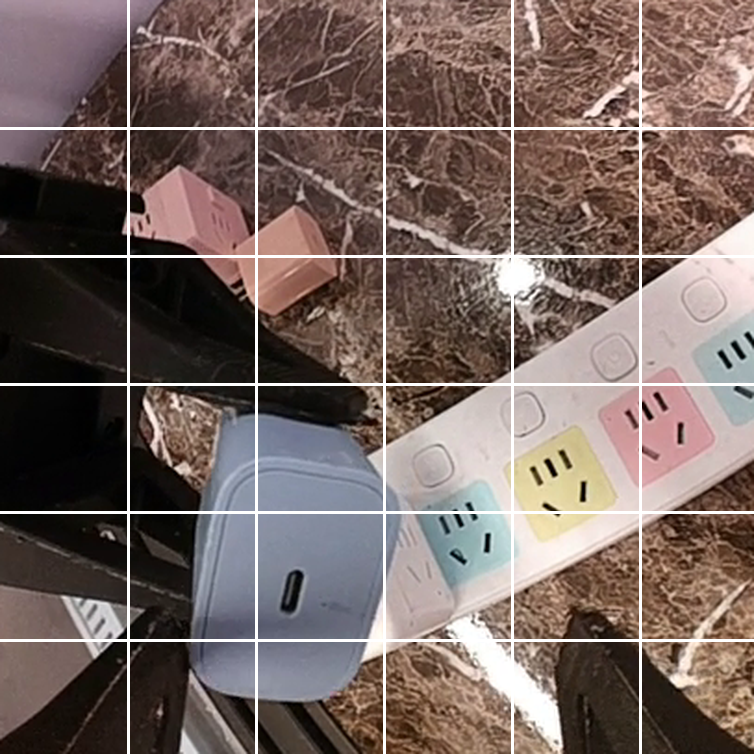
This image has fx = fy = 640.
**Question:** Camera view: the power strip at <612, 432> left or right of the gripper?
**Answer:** I'd say right.

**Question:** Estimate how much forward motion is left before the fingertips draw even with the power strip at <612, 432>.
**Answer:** 0.121 meters more.

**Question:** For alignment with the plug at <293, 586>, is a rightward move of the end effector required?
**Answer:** No.

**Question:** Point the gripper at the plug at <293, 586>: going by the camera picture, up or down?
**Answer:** Direction: up.

